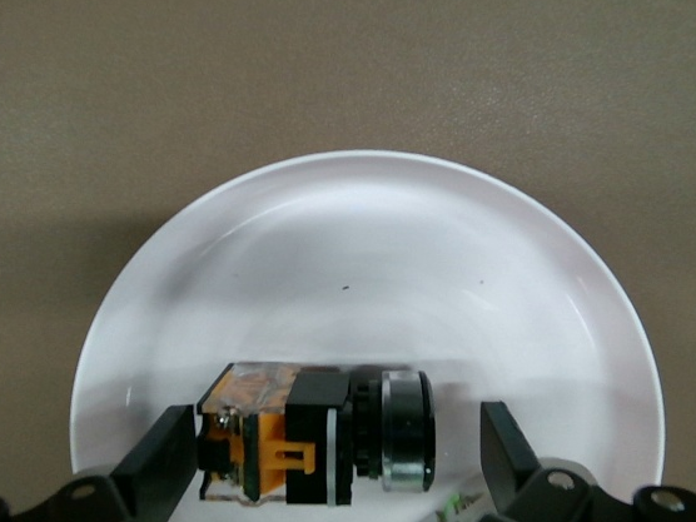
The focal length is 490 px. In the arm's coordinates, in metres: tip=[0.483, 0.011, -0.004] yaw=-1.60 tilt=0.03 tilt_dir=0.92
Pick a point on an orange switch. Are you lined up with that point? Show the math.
Orange switch: at (316, 435)
Where the gripper would land: (337, 412)
Offset right in the picture ≈ -0.003 m
Offset up in the picture ≈ 0.008 m (as if seen from straight overhead; perspective puts the point's pixel below the landing spot)
Picture right, in the arm's axes = (cos(yaw), sin(yaw)) = (cos(-1.60), sin(-1.60)) = (-0.029, -1.000)
Picture up, in the arm's axes = (-sin(yaw), cos(yaw)) = (1.000, -0.029)
Move = offset right · picture right + offset up · picture up = -0.003 · (-0.029, -1.000) + 0.008 · (1.000, -0.029) = (0.008, 0.003) m
New position = tip + move = (0.483, 0.011) + (0.008, 0.003) = (0.491, 0.014) m
Length of the move = √(0.008² + 0.003²) = 0.009 m
Lined up (within 0.02 m)? 0.009 < 0.02, so yes
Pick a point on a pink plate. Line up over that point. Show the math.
Pink plate: at (367, 245)
Where the gripper would land: (337, 412)
Offset right in the picture ≈ 0.010 m
Offset up in the picture ≈ 0.056 m
Picture right, in the arm's axes = (cos(yaw), sin(yaw)) = (cos(-1.60), sin(-1.60)) = (-0.029, -1.000)
Picture up, in the arm's axes = (-sin(yaw), cos(yaw)) = (1.000, -0.029)
Move = offset right · picture right + offset up · picture up = 0.010 · (-0.029, -1.000) + 0.056 · (1.000, -0.029) = (0.056, -0.012) m
New position = tip + move = (0.483, 0.011) + (0.056, -0.012) = (0.539, -0.001) m
Length of the move = √(0.056² + (-0.012)²) = 0.057 m
Lined up already (within 0.02 m)? 0.057 ≥ 0.02, so no
